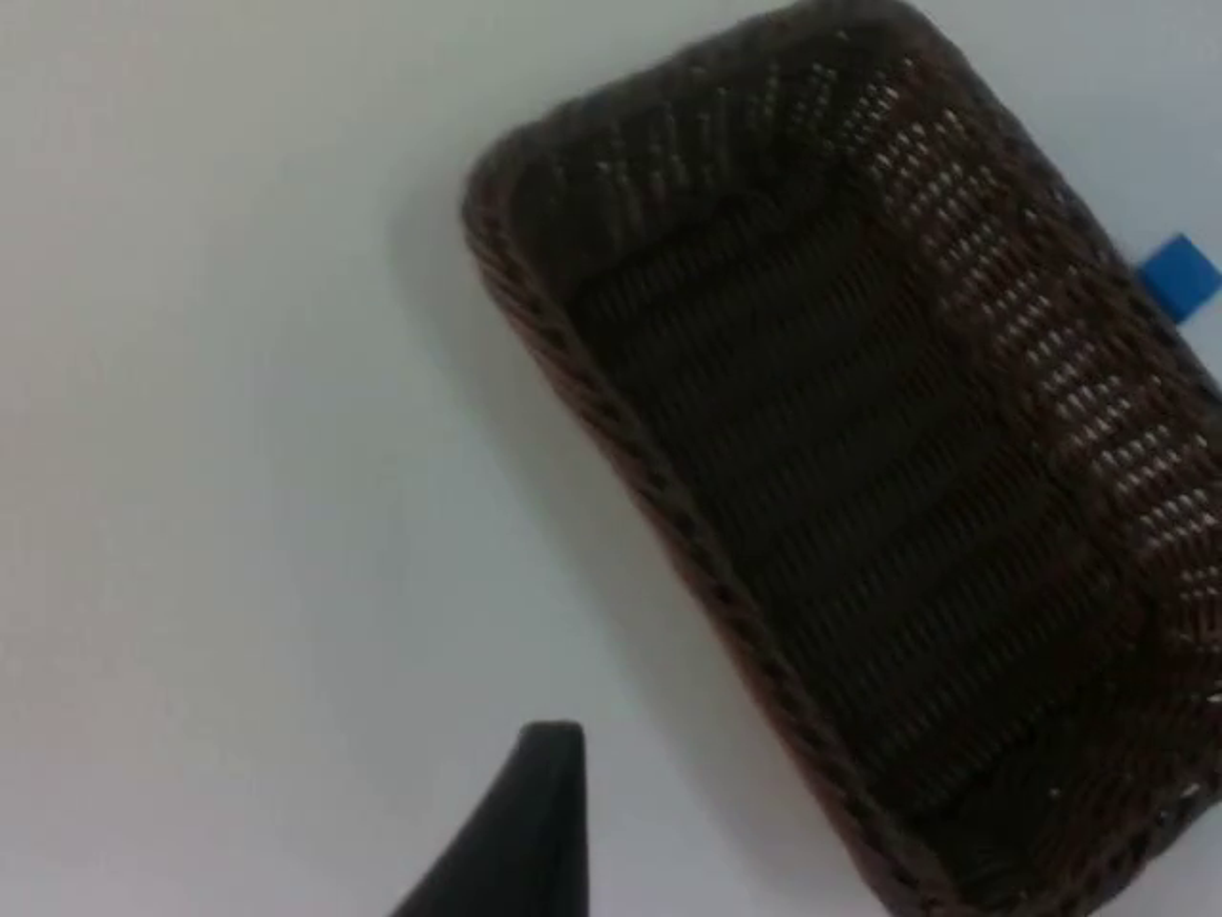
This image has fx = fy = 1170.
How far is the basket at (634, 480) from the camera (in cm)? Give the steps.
True size ≈ 30.0 cm
Edge pixels: (672, 57), (1173, 840)
Size in pixels = √((1173 - 672)² + (840 - 57)²) = 930 px
Distance = focal length · true size / size in pixels = 1170 · 30.0 / 930 = 37.7 cm
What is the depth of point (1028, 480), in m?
0.450
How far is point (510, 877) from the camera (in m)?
0.114
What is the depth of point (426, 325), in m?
0.431
